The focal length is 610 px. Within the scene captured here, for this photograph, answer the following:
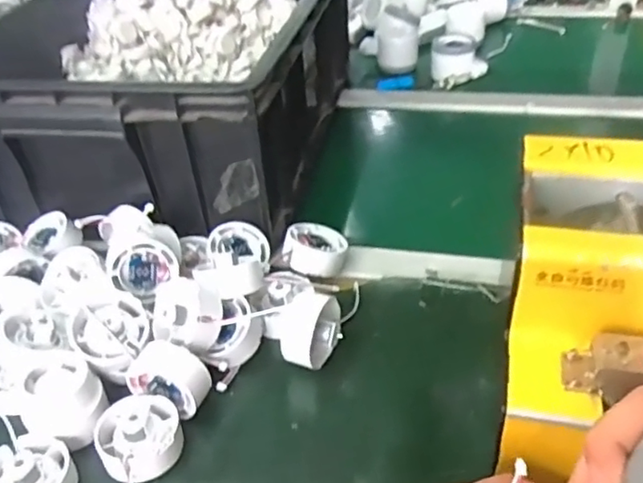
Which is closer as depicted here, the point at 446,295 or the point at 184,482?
the point at 184,482

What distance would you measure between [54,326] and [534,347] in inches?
13.44

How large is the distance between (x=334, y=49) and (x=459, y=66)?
0.171 m

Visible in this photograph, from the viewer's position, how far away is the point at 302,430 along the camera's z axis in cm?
42.6

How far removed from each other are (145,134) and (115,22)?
308 mm

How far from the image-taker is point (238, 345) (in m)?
0.457

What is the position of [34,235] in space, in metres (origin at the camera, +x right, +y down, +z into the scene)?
(-0.272, -0.006, 0.577)

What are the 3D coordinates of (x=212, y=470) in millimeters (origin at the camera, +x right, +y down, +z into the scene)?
(-72, 152, 404)

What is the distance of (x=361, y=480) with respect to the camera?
0.384 meters

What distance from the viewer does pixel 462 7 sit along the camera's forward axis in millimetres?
967

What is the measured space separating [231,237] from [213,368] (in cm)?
13.8

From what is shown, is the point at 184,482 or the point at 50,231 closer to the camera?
the point at 184,482

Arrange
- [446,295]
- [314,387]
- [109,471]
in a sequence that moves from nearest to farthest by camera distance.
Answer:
[109,471], [314,387], [446,295]

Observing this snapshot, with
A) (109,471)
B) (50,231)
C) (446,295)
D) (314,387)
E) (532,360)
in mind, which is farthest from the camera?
(50,231)

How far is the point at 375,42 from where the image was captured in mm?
907

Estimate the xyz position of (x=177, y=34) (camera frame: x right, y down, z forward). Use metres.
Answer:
(-0.186, -0.266, 0.792)

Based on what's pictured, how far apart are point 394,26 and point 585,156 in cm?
59.2

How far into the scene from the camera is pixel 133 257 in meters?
0.482

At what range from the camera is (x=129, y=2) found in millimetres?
770

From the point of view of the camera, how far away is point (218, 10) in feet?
2.655

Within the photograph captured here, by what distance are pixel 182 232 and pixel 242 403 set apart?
201 millimetres

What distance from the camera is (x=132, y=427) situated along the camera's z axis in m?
0.403

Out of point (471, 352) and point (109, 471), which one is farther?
point (471, 352)
